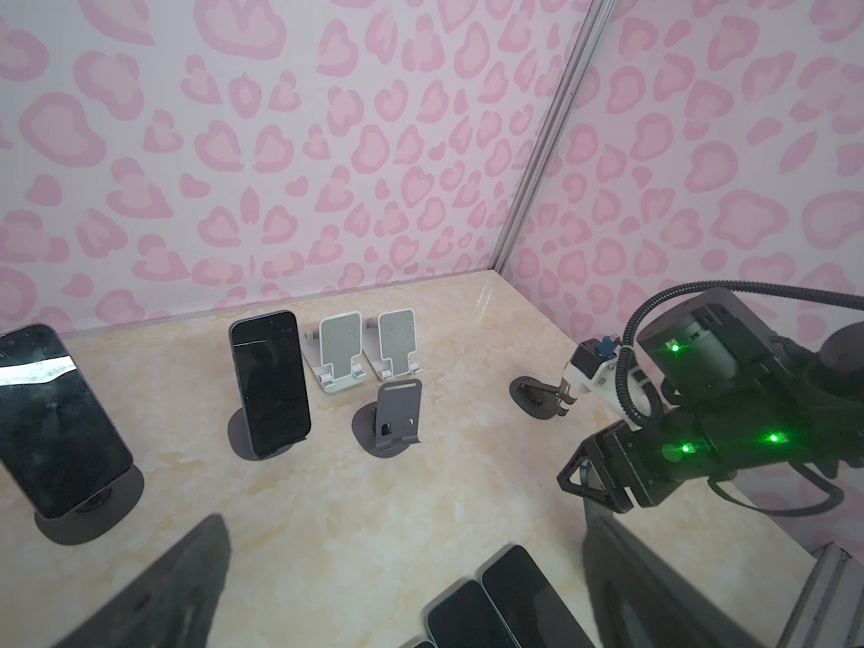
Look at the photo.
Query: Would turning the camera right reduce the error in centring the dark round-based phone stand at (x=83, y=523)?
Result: no
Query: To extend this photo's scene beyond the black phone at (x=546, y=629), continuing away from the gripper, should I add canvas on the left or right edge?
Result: right
